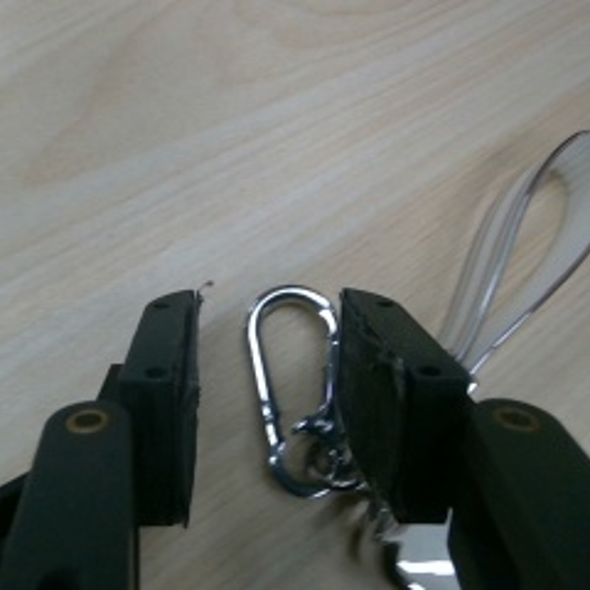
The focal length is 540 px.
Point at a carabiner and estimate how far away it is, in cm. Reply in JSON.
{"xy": [328, 465], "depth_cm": 10.1}
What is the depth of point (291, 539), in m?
0.112
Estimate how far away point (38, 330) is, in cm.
11.7
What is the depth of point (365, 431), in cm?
8.4
